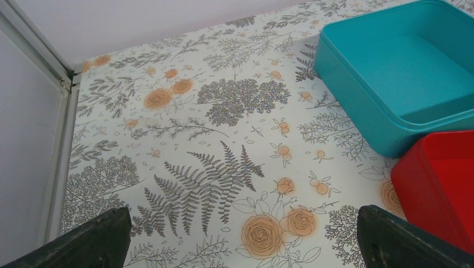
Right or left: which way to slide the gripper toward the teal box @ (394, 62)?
Right, judging by the image.
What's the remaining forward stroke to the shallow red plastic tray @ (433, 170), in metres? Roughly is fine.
I'd say 0.09 m.
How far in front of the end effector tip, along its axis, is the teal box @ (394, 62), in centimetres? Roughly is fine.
Close to 29 cm.
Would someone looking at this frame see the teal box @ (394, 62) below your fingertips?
No.
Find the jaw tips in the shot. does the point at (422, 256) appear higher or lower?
In the shot, the point at (422, 256) appears lower than the jaw tips.
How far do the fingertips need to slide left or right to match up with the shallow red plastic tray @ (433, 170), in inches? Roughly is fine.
From here, 6 in to the right.
